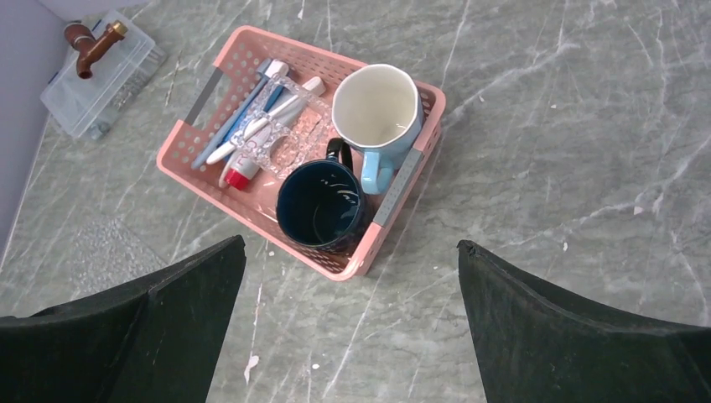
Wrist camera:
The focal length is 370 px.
Prompt: Horizontally speaking, is the toothbrush at pixel <314, 84> right of the tool tip?
[A] No
[B] Yes
Response: A

Prompt: Horizontally speaking, is the pale blue mug at pixel <378, 117> right of the tool tip?
[A] Yes
[B] No
Response: A

Prompt: Horizontally speaking, is the tray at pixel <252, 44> right of the tool tip?
[A] No
[B] Yes
Response: A

Prompt: Horizontally speaking, is the dark blue mug at pixel <324, 217> right of the tool tip?
[A] Yes
[B] No
Response: B

Prompt: What is the remaining forward travel for the fingers to reach the tray?
[A] 70.9 cm
[B] 20.2 cm
[C] 37.9 cm
[D] 10.8 cm
Response: C

Prompt: Please tell me the depth of the toothbrush at pixel <314, 84> as seen from the camera.
[A] 97.0 cm
[B] 201.5 cm
[C] 22.5 cm
[D] 46.7 cm
Response: D

